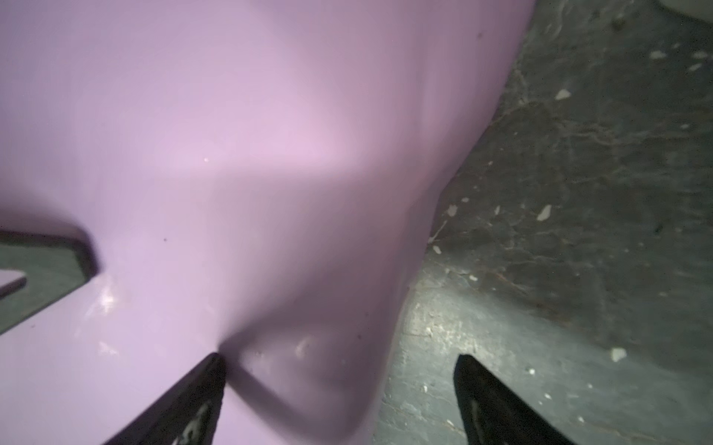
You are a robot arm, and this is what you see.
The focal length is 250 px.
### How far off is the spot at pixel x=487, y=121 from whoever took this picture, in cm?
11.3 cm

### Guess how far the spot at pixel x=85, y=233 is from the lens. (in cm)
7.9 cm

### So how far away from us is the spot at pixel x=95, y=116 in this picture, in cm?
6.8 cm

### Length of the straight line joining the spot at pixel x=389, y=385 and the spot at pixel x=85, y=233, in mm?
162 mm

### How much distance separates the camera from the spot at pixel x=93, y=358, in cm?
9.4 cm

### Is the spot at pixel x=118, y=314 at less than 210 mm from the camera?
Yes

